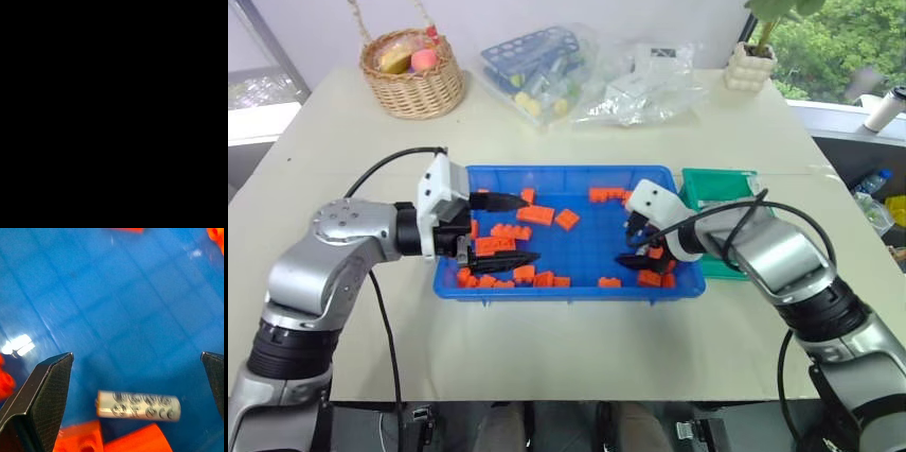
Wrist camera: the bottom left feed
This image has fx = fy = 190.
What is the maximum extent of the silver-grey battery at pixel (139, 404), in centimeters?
4.9
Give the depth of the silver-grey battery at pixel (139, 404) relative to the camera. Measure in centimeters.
10.7
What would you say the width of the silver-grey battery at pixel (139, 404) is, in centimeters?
1.4
